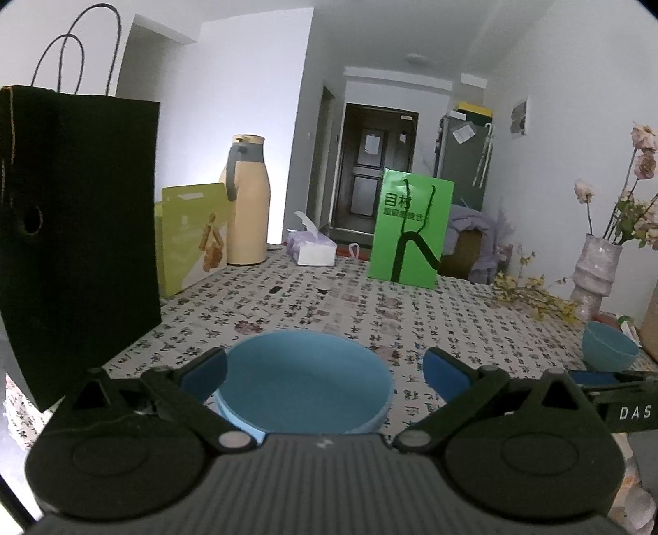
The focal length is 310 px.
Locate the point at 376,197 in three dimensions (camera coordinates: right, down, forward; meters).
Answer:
(0.870, -1.309, 5.102)

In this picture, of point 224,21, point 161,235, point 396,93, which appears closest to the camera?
point 161,235

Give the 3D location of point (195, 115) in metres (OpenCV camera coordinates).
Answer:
(-1.481, -1.801, 2.949)

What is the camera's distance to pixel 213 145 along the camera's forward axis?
3022 millimetres

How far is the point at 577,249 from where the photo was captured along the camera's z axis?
1.19m

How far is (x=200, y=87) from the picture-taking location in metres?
2.82

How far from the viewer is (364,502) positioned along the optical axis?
0.138 ft

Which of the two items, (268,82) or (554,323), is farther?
(268,82)

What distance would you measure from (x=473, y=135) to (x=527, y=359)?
314.6 cm

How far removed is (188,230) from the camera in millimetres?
552

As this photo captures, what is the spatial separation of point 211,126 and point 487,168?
10.061 feet

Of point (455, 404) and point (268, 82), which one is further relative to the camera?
point (268, 82)

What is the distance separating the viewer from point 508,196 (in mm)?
2287

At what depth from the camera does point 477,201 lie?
3051 millimetres

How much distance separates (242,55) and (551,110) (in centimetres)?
297.0

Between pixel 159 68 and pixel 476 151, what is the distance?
3952 mm

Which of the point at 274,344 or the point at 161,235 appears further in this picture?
the point at 161,235

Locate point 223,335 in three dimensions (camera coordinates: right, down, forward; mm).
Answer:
(-158, 94, 447)

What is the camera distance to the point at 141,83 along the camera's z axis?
9.573 feet

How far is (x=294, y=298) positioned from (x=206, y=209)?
26.1 cm

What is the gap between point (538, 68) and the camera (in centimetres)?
154.0

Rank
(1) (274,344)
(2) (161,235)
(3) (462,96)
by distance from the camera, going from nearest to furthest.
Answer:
(1) (274,344)
(2) (161,235)
(3) (462,96)

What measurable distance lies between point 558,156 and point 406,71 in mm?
3438
